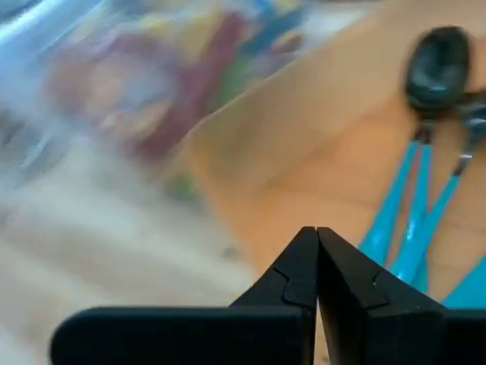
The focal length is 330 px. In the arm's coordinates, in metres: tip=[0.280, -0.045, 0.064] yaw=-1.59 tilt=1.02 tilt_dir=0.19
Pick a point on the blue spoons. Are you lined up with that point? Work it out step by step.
Blue spoons: pixel (434, 218)
Spot straight below the gripper: (354, 308)
Offset right in the image ~ 0.050 m
Offset up in the image ~ 0.045 m
Image right, in the arm's axes = (cos(yaw), sin(yaw)) = (cos(-1.59), sin(-1.59)) = (-0.019, -1.000)
Image up, in the arm's axes = (-sin(yaw), cos(yaw)) = (1.000, -0.019)
Move = offset right * image right + offset up * image up = 0.050 * (-0.019, -1.000) + 0.045 * (1.000, -0.019) = (0.044, -0.051) m
Target = tip + move = (0.280, -0.045) + (0.044, -0.051) = (0.324, -0.096) m
Length of the move = sqrt(0.044**2 + (-0.051)**2) = 0.067 m
Lined up (within 0.02 m)? 0.067 >= 0.02, so no
